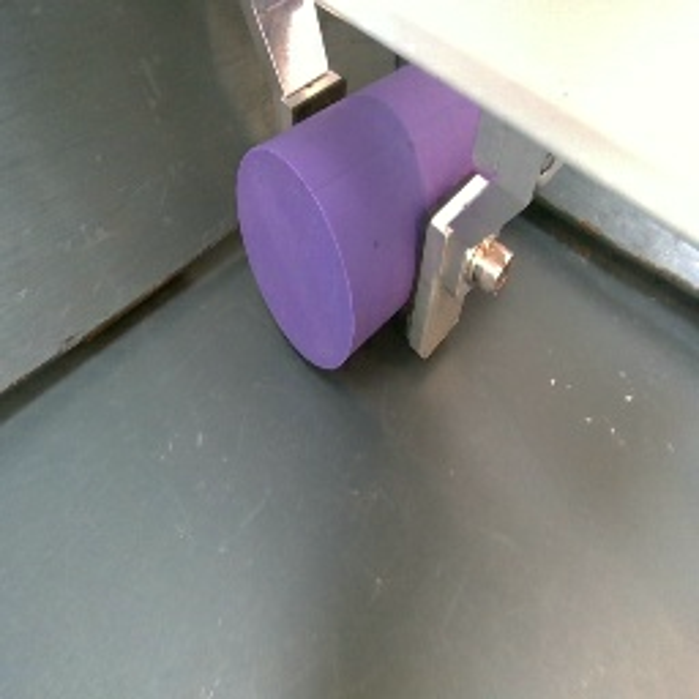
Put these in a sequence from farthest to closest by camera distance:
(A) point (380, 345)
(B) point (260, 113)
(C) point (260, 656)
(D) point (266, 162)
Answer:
(B) point (260, 113), (A) point (380, 345), (D) point (266, 162), (C) point (260, 656)

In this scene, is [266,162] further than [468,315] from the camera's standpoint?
No

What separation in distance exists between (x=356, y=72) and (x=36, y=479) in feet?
0.557

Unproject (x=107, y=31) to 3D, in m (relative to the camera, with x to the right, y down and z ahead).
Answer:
(-0.075, -0.077, 0.136)

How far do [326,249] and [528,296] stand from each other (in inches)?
3.38

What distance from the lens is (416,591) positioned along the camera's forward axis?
10.6 cm

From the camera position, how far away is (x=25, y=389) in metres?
0.131

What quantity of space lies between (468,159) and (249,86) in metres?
0.085

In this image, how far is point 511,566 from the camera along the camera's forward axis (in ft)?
0.360

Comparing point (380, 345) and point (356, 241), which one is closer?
point (356, 241)

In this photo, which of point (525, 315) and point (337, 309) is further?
point (525, 315)

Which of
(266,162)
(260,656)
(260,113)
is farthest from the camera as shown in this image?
(260,113)

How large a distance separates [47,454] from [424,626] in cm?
10.9

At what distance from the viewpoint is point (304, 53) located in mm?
146

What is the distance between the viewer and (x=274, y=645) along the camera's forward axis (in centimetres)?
9.9

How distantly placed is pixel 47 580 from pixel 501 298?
0.153 metres

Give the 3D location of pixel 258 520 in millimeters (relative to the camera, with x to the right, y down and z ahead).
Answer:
(-22, 33, 114)

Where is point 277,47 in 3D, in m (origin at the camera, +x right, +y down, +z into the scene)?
(-0.021, -0.075, 0.139)

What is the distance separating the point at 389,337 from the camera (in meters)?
0.147

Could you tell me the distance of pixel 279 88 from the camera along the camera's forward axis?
0.475ft

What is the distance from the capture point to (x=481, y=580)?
0.108 meters

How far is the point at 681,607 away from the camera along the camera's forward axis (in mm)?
106

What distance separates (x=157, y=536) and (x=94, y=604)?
0.017 m
